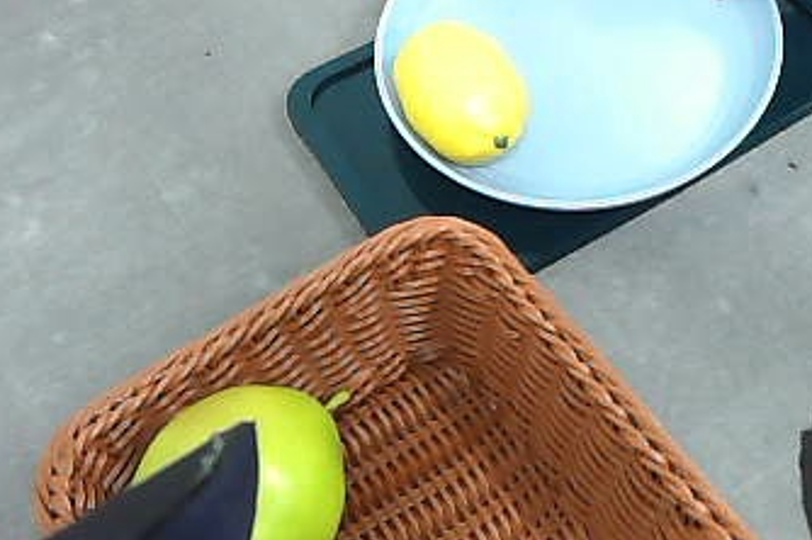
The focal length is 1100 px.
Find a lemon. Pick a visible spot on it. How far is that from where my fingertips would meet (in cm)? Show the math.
Where the fingertips would meet: pixel (532, 456), depth: about 13.3 cm
Lemon: pixel (463, 96), depth: about 50.7 cm
Ahead = object depth - fingertip depth = 50.7 - 13.3 = 37.4 cm
Right of the fingertips: about -3.2 cm
Down from the fingertips: about -9.0 cm
Straight-line distance = sqrt(ahead^2 + right^2 + down^2) = sqrt(37.4^2 + (-3.2)^2 + (-9.0)^2) = 38.6 cm
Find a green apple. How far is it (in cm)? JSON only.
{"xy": [302, 487], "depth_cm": 38.8}
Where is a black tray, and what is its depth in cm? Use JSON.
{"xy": [387, 183], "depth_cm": 54.5}
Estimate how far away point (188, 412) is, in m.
0.40
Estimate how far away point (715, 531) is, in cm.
38.0
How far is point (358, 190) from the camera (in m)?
0.54
